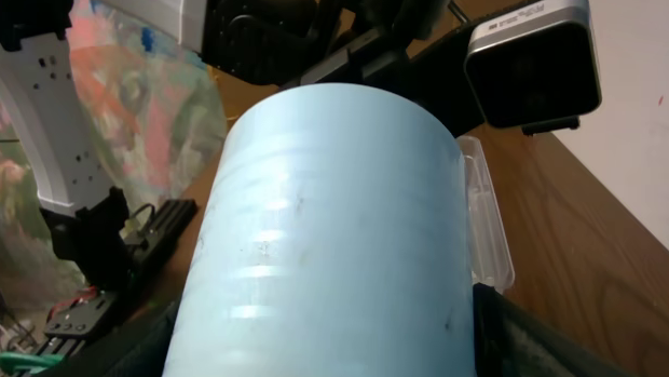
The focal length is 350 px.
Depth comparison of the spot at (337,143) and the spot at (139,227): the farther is the spot at (139,227).
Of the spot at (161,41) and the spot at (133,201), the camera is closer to the spot at (161,41).
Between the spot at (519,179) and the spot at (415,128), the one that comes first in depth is the spot at (415,128).
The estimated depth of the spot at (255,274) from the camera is 7cm.
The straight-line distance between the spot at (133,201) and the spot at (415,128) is 140cm.
